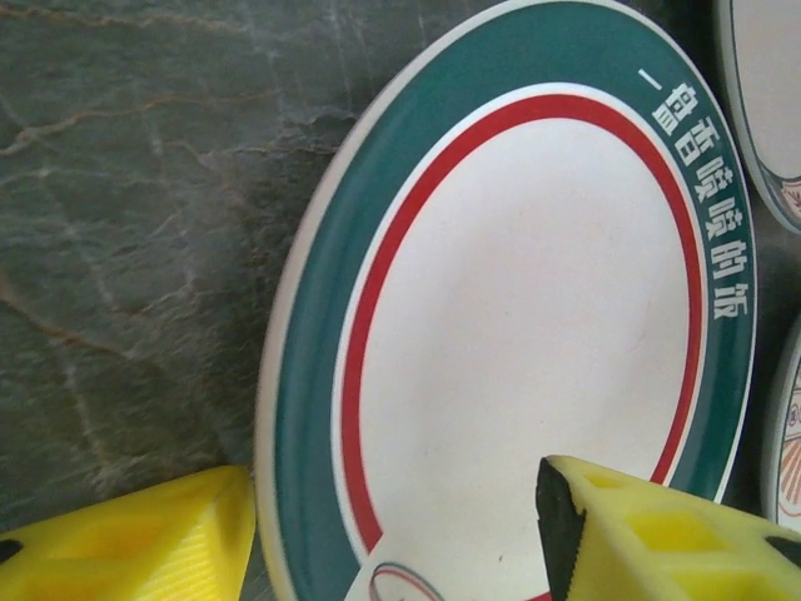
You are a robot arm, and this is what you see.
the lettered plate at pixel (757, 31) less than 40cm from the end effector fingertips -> Yes
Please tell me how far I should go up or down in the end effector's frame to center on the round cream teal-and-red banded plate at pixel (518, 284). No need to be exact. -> For the arm to point straight at the round cream teal-and-red banded plate at pixel (518, 284), its up/down shift in the gripper frame is 1in up.
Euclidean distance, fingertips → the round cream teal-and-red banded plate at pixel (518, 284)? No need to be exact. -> Straight-line range from the fingertips to the round cream teal-and-red banded plate at pixel (518, 284): 2in.
